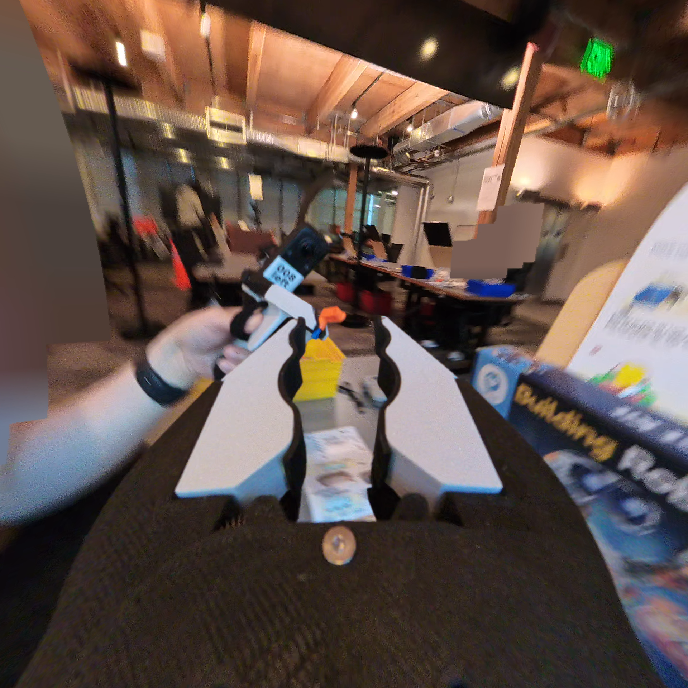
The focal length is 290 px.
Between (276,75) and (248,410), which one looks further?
(276,75)

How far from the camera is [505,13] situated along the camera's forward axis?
2.540 metres

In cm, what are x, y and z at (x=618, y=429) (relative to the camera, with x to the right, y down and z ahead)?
(20.5, 6.4, 21.5)

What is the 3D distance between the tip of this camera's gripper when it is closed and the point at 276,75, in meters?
6.518

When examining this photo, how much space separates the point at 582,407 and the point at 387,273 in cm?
315.6

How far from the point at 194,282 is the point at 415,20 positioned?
2747 millimetres

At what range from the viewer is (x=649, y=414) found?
0.228 metres

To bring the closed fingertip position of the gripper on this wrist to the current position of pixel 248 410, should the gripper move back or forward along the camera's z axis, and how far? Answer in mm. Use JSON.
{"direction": "back", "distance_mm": 71}

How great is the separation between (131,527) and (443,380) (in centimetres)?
8.6

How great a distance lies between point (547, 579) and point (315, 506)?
14.34 inches

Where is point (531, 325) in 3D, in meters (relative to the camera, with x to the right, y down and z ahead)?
(2.960, -0.297, 4.564)

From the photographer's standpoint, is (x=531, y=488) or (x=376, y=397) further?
(x=376, y=397)

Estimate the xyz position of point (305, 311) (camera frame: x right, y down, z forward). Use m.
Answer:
(-0.029, -0.024, 0.217)

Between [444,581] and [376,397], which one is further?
[376,397]

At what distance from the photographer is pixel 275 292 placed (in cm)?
23.7

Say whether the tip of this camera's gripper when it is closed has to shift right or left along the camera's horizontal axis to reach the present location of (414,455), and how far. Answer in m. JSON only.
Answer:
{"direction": "right", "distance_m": 0.018}

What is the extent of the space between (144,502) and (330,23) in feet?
10.746

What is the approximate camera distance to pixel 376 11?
2248 millimetres

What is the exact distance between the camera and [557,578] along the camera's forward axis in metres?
0.049

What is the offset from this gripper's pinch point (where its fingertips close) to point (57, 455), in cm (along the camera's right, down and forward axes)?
(-30.8, 13.4, 15.9)

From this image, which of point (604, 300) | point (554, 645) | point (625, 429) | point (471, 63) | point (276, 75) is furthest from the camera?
point (276, 75)

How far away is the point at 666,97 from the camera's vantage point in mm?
3424

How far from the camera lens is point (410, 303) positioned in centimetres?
360.1

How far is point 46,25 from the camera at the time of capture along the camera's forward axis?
356.3cm

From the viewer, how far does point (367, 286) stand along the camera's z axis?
429.9cm

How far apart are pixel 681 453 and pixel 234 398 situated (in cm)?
27.3

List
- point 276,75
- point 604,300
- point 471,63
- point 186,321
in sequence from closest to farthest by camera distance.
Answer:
point 186,321
point 604,300
point 471,63
point 276,75
